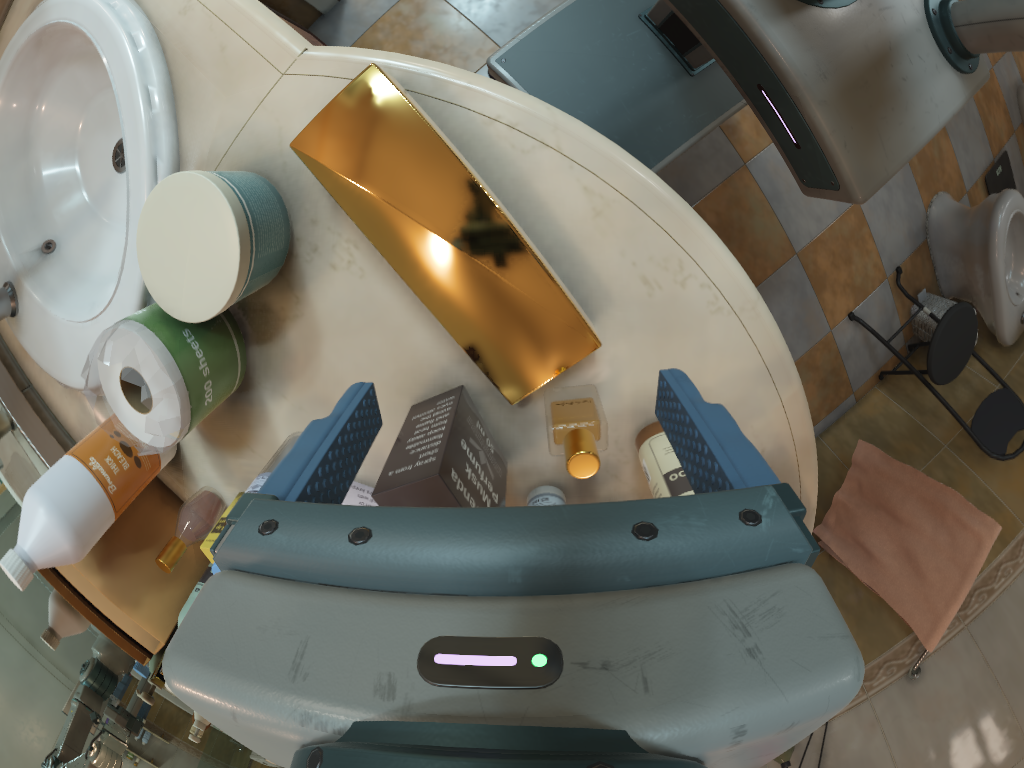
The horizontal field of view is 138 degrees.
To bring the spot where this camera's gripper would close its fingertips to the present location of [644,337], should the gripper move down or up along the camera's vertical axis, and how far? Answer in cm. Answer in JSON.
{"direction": "up", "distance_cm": 4.1}

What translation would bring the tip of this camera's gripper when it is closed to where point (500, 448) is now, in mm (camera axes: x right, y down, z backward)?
(-11, 50, -199)

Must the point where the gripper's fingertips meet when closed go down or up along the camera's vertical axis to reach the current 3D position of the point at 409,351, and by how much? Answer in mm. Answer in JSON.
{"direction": "up", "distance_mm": 31}

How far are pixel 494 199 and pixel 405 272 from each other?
0.07 m

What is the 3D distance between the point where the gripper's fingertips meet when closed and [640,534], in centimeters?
10.1

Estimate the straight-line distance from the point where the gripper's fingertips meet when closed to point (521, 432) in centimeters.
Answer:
19.4

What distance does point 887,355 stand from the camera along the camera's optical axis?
121.6 centimetres

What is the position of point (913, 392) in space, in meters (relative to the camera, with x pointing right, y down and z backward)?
(1.526, 0.032, -1.102)

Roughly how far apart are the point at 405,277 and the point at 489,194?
73 millimetres

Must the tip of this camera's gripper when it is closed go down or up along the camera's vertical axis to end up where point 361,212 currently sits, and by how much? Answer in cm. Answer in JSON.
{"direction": "up", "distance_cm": 11.1}

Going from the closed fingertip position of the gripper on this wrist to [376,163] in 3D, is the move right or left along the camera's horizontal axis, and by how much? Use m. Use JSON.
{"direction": "left", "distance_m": 0.082}

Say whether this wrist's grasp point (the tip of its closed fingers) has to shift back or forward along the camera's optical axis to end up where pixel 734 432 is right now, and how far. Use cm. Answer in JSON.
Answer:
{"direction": "back", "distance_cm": 5.0}

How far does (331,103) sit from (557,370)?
0.23 meters

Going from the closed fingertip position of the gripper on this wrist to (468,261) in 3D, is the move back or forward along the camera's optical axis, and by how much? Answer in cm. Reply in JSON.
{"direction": "forward", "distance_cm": 8.5}

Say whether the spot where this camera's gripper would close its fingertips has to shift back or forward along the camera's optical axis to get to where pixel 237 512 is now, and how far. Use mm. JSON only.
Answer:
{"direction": "back", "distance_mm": 76}

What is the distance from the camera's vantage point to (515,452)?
364 millimetres

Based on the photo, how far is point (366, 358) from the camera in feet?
1.08

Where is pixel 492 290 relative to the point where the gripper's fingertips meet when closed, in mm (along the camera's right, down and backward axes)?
(-13, -63, -93)

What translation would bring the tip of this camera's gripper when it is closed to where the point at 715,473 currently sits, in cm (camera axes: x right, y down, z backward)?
(5.4, 1.9, 5.9)

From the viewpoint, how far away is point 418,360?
32.8 centimetres
